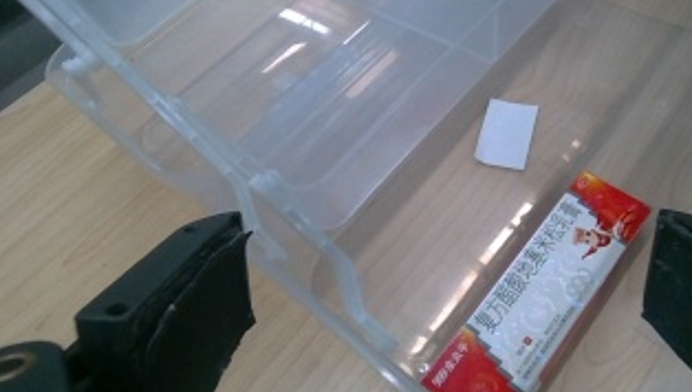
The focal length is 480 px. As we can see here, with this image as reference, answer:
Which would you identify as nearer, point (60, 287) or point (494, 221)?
point (494, 221)

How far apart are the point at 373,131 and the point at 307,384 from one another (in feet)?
0.542

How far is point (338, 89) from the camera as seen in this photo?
35.2 centimetres

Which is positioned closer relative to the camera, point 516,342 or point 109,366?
point 109,366

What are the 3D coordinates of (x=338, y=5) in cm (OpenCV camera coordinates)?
(-0.5, -15.9, 40.4)

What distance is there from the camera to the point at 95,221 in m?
0.339

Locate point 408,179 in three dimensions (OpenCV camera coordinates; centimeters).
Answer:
(4.0, -1.0, 29.7)

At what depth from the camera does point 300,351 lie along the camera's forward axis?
0.863 feet

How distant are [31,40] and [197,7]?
1.334m

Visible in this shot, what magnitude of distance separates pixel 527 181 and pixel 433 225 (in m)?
0.063

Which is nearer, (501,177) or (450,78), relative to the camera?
(501,177)

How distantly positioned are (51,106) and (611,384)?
0.444 m

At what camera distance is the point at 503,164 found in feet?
0.928

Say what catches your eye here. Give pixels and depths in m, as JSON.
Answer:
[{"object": "slip", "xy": [507, 133], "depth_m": 0.294}, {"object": "red carton", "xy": [538, 307], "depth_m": 0.212}]

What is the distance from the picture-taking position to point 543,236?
0.227m

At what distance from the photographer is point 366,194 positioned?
11.74 inches

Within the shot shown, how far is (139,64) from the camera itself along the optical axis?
0.421m

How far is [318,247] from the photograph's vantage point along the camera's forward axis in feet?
0.947
